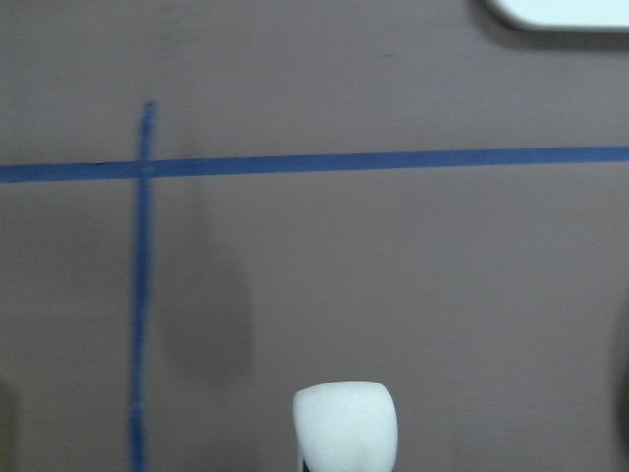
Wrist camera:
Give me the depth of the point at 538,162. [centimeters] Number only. 28.3
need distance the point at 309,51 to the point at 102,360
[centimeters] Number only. 21.6
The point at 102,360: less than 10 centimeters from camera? no
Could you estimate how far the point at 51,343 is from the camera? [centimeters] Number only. 25.3
